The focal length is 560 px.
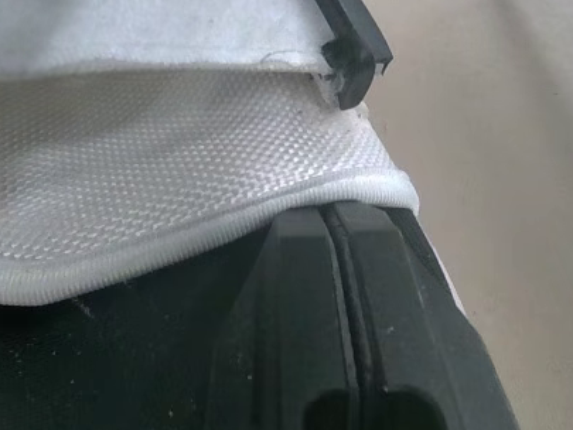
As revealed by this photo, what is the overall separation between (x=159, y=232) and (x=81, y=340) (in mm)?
22

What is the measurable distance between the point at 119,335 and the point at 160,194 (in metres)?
0.024

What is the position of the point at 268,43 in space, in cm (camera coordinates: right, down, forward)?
(-0.3, -2.8, 9.1)

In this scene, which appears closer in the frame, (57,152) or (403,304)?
(403,304)

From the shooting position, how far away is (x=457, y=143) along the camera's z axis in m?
0.144

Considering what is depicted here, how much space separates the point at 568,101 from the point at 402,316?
0.118m

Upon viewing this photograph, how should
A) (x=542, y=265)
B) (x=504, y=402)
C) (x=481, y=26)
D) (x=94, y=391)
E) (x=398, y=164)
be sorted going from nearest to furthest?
(x=504, y=402) < (x=94, y=391) < (x=542, y=265) < (x=398, y=164) < (x=481, y=26)

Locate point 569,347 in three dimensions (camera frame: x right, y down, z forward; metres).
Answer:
(0.052, 0.024, 0.104)

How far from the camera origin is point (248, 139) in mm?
94

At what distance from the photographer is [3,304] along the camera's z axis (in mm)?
90

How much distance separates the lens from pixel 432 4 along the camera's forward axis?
0.195m

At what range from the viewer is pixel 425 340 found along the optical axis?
61 millimetres

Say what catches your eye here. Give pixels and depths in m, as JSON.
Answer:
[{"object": "black buckle", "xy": [334, 13], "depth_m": 0.098}]

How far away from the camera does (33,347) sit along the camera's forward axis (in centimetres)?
9.0

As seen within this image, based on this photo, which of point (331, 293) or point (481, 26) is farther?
point (481, 26)

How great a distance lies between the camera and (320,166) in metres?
0.093

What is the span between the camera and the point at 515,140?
14.3 centimetres

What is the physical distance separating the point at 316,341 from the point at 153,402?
0.038 m
